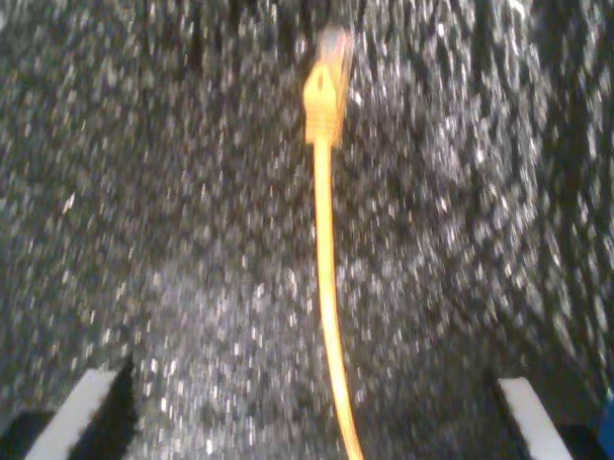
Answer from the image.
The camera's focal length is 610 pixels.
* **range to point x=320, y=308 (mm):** 246
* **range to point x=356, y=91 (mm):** 223
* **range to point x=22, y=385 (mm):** 240
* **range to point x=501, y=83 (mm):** 225
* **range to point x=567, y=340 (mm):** 262
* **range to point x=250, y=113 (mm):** 222
